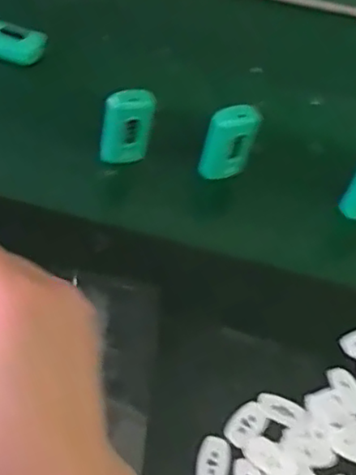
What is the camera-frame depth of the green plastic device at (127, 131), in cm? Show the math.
Opposite edges: (132, 89), (122, 164)
Physical span across the line of sight ≈ 6.5 cm
Apparent span = √((132 - 122)² + (164 - 89)²) = 76 px
Focal length ≈ 620 px
Distance from the camera = focal length · physical span / apparent span = 620 · 6.5 / 76 = 53.0 cm
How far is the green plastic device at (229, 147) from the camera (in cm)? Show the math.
Opposite edges: (241, 104), (216, 180)
Physical span across the line of sight ≈ 6.7 cm
Apparent span = √((241 - 216)² + (180 - 104)²) = 80 px
Distance from the camera = focal length · physical span / apparent span = 620 · 6.7 / 80 = 51.9 cm
